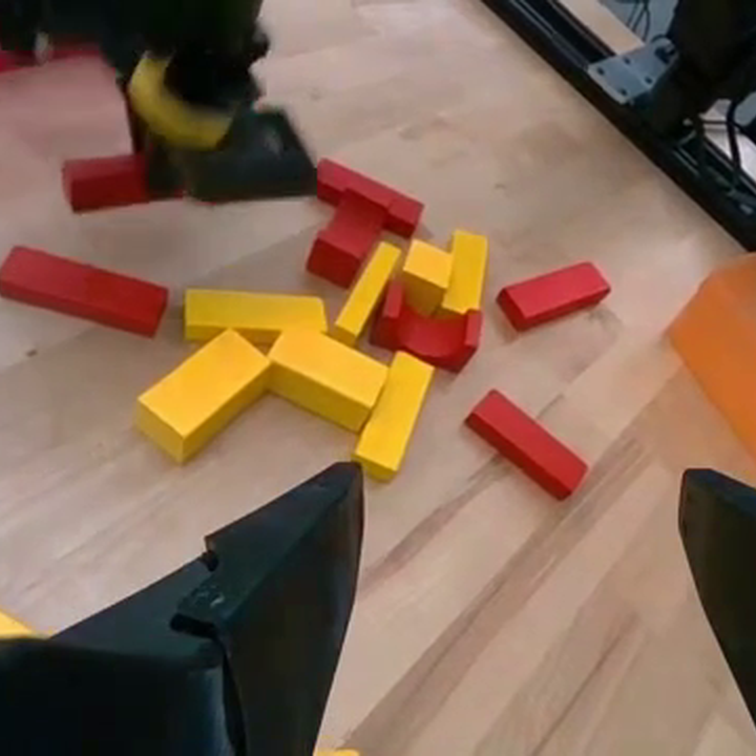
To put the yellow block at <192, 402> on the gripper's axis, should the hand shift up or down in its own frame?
down
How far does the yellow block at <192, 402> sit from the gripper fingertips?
approx. 25cm
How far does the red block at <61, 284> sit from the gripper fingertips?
approx. 32cm
